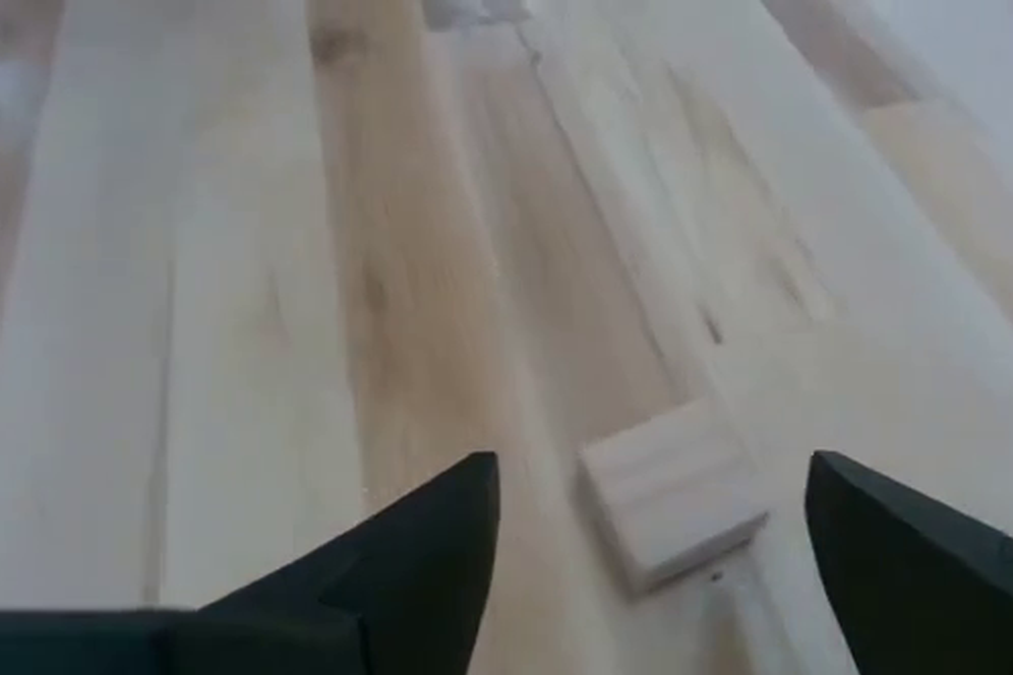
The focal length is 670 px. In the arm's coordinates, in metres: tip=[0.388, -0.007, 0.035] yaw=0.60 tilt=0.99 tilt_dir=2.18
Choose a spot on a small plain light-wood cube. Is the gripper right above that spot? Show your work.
Small plain light-wood cube: at (672, 495)
Going straight down, the gripper lands at: (651, 544)
Gap right in the picture ≈ 0.005 m
Gap up in the picture ≈ 0.010 m
Picture right, in the arm's axes = (cos(yaw), sin(yaw)) = (cos(0.60), sin(0.60)) = (0.825, 0.565)
Picture up, in the arm's axes = (-sin(yaw), cos(yaw)) = (-0.565, 0.825)
Move = gap right × picture right + gap up × picture up = 0.005 × (0.825, 0.565) + 0.010 × (-0.565, 0.825) = (-0.002, 0.011) m
New position = tip + move = (0.388, -0.007) + (-0.002, 0.011) = (0.386, 0.004) m
Length of the move = √((-0.002)² + 0.011²) = 0.011 m
Lined up (within 0.02 m)? 0.011 < 0.02, so yes
